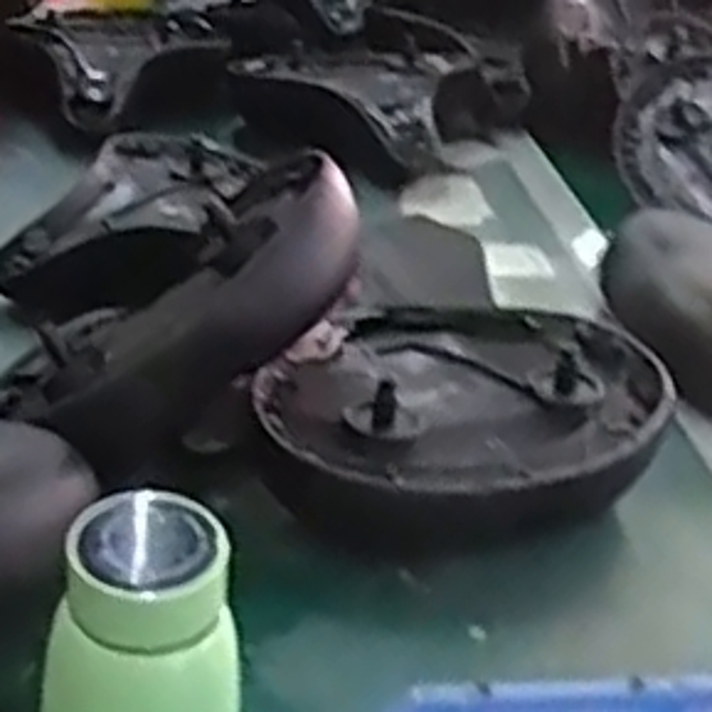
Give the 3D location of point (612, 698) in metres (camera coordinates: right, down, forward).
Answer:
(0.101, 0.135, 0.587)

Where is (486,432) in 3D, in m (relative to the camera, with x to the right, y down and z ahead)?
(0.071, 0.041, 0.795)

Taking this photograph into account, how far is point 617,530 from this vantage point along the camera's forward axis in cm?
84.9

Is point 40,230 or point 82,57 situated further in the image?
point 82,57

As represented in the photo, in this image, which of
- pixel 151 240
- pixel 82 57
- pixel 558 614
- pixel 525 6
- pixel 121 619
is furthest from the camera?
pixel 525 6

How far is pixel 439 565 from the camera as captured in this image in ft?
2.623

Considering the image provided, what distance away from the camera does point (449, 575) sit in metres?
0.795

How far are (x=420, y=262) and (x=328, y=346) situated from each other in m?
0.319

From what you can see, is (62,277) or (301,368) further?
(62,277)

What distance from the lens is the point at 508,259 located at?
47.15 inches

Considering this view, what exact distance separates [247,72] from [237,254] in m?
0.711

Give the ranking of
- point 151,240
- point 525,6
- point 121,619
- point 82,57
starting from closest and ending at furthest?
point 121,619 → point 151,240 → point 82,57 → point 525,6

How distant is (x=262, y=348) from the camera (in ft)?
2.641

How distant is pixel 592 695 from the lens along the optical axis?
0.584m

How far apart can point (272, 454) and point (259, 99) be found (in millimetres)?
714

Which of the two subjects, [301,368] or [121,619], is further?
[301,368]

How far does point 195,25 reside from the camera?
152.6 centimetres

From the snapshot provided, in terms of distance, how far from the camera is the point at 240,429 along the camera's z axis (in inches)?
35.48

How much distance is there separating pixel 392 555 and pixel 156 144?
500mm

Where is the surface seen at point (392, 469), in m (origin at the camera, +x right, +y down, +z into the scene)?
(0.019, 0.060, 0.767)

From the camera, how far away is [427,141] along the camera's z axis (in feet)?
4.443

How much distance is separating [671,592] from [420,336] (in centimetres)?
22.0

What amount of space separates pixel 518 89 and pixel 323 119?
0.211 m
